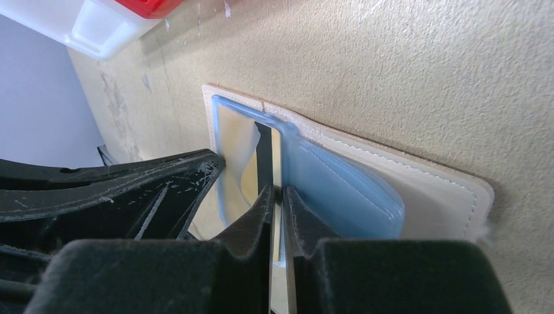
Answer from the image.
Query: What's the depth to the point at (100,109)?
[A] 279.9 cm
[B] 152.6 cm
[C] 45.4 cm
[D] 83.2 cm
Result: C
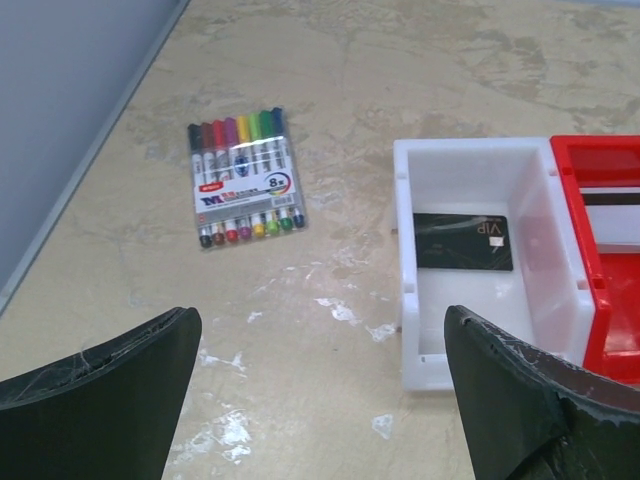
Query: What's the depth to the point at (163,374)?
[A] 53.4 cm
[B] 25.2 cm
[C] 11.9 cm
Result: C
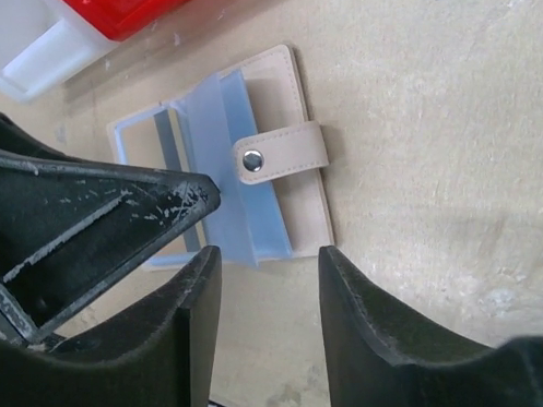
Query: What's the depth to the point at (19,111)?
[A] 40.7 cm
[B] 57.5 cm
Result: A
